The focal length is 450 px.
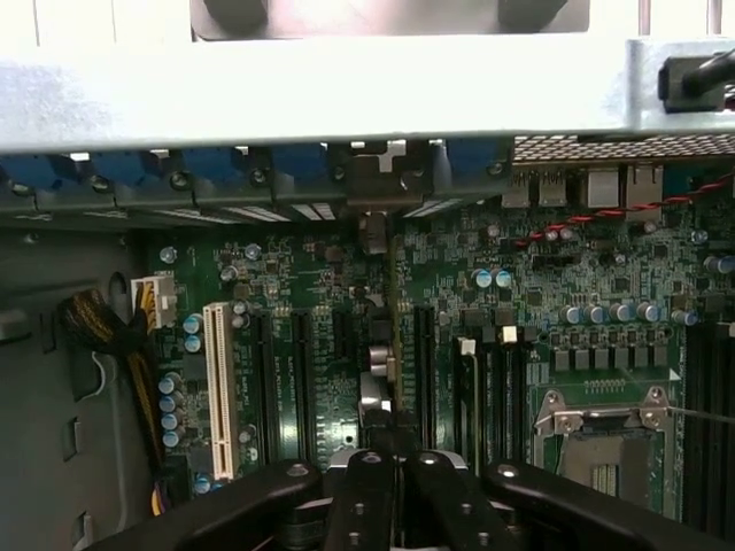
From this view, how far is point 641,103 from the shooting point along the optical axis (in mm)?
78

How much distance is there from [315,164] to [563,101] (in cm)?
5.5

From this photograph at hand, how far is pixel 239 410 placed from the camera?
22.9cm

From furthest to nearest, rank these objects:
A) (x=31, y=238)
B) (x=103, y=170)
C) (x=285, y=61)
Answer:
(x=31, y=238) > (x=103, y=170) > (x=285, y=61)

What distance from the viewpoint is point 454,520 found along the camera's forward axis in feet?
0.261

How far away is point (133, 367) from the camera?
0.681ft

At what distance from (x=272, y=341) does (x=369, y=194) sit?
5.25 inches

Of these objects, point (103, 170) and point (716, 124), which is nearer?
point (716, 124)

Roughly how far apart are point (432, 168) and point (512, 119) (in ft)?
0.133

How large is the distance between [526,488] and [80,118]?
108 mm

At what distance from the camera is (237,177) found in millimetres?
110

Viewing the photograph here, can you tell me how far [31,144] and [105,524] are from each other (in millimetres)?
180

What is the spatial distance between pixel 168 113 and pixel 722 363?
0.919ft

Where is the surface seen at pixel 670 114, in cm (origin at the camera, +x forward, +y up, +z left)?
(7.9, 3.0, -5.4)

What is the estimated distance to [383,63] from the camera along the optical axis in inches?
2.96

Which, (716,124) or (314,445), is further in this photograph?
(314,445)

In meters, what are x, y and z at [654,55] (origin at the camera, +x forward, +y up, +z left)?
(0.077, 0.039, -0.050)

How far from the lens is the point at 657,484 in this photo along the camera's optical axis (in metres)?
0.241

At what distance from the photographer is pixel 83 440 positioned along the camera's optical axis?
0.582ft

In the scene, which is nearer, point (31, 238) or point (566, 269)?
point (31, 238)

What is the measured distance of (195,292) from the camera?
0.739 feet

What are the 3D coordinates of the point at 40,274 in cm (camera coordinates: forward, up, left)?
(15.6, 0.2, 11.4)

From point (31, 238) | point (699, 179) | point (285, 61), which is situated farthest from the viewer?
point (699, 179)
